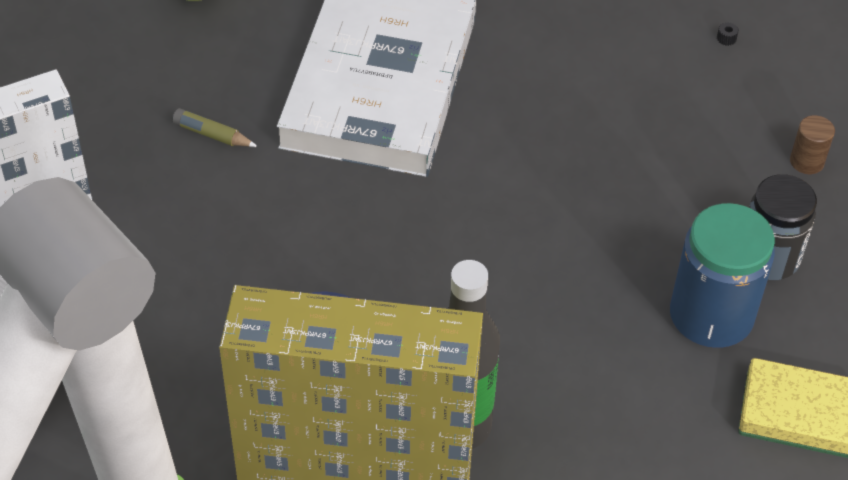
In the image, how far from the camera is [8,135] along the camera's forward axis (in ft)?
5.174

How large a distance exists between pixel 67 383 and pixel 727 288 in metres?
0.700

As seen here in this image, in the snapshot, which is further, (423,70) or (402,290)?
(423,70)

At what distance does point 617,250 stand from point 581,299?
0.072 m

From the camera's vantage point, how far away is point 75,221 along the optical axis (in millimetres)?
961

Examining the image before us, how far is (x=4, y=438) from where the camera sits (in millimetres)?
986

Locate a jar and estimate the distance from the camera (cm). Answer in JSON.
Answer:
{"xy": [722, 275], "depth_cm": 153.9}

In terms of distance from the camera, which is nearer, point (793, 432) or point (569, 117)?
point (793, 432)

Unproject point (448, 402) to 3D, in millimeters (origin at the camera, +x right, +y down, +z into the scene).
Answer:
(19, 124, 1294)

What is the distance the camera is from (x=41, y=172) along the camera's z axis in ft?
5.361

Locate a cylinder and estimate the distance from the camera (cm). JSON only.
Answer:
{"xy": [812, 144], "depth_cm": 172.6}

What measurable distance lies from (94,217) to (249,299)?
339 mm

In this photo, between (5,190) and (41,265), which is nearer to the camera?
(41,265)

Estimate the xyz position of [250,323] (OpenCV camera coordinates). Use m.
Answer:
(-0.131, 0.063, 1.286)

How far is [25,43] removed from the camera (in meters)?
1.855

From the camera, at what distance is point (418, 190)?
1.740 m

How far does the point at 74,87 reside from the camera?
181.7 centimetres

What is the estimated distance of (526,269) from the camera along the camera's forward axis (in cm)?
168.1

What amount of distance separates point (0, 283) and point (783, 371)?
2.468 feet
